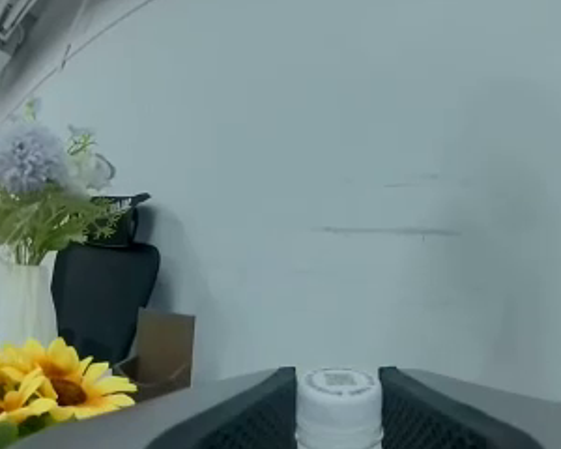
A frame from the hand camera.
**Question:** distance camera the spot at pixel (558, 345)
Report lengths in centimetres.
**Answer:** 35 cm.

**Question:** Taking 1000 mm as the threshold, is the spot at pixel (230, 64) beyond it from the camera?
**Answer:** No.

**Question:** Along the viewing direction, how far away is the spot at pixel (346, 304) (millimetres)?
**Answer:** 570 mm.

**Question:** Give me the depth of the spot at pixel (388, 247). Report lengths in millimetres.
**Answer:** 543 mm.

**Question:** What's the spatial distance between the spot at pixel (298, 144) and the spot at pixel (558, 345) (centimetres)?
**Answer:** 72 cm.

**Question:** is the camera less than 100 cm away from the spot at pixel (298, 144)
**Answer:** Yes.

